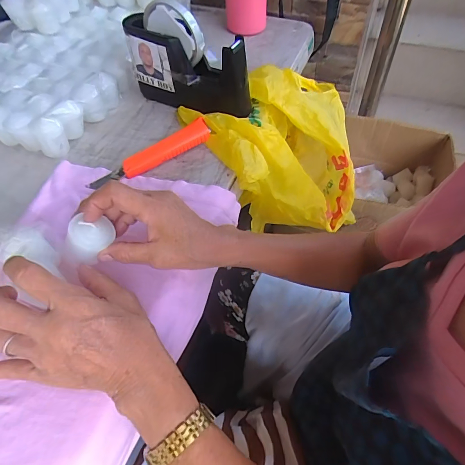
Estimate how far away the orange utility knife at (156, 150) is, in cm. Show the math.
Edges: (94, 189), (207, 125)
Physical size across the line of sight ≈ 16.5 cm
Apparent size = sqrt((207 - 94)^2 + (189 - 125)^2) = 130 px
Focal length ≈ 320 px
Depth = focal length * physical size / apparent size = 320 * 16.5 / 130 = 40.6 cm
